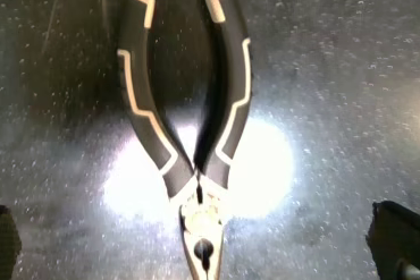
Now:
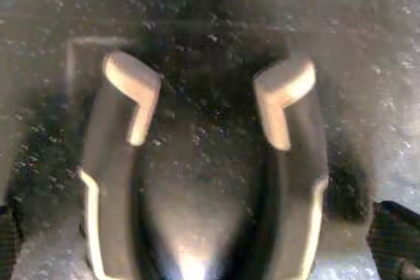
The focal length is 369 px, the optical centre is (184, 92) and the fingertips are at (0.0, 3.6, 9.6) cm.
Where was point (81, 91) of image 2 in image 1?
[110, 15]
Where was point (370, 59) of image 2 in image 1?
out of view
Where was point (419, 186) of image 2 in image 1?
[307, 51]
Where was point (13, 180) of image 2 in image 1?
[76, 74]
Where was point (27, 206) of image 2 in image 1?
[85, 90]
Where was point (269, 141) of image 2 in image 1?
[214, 20]
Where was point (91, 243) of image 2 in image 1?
[128, 90]
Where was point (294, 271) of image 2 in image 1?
[241, 93]
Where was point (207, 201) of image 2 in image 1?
[189, 76]
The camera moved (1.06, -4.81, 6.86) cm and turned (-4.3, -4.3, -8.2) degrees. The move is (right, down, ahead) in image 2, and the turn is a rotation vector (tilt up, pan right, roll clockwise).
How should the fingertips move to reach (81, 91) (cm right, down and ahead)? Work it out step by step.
Match in image 1: (110, 15)
Lens distortion: small
Corrected for the turn = (110, 15) rotated by (4.3, 4.3, 8.2) degrees = (151, -21)
Parallax in y = -21 - 91 = -112 px
Pixels from centre = -21 - 92 = -113 px
Depth = (focal length * move down - pixels from centre * move ahead) / parallax = (369 * (-4.81) - (-113) * 6.86) / (-112) = (-1774.89 - (-775.18)) / (-112) = -999.71 / (-112) = 8.9 cm
Right of the camera = (x - centre x) * depth / focal length = (81 - 184) * 8.9 / 369 = -2.5 cm
Down from the camera = (y - centre y) * depth / focal length = (91 - 92) * 8.9 / 369 = 0.0 cm
From the fingertips = (right, down, depth) - fingertips = (-2.5, 0.0, 8.9) - (0.0, 3.6, 9.6) = (-2.5, -3.6, -0.7) cm
If I closed now, would that point be between the fingertips? no
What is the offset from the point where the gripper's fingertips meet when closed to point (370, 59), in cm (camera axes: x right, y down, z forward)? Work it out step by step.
Match in image 1: out of view, so can't triangulate
Depth by eye ~ 8.9 cm
Right of the camera = (x - centre x) * depth / focal length = (370 - 184) * 8.9 / 369 = 4.5 cm
Down from the camera = (y - centre y) * depth / focal length = (59 - 92) * 8.9 / 369 = -0.8 cm
From the fingertips = (right, down, depth) - fingertips = (4.5, -0.8, 8.9) - (0.0, 3.6, 9.6) = (4.5, -4.4, -0.7) cm
If I closed now, would that point be between the fingertips? no
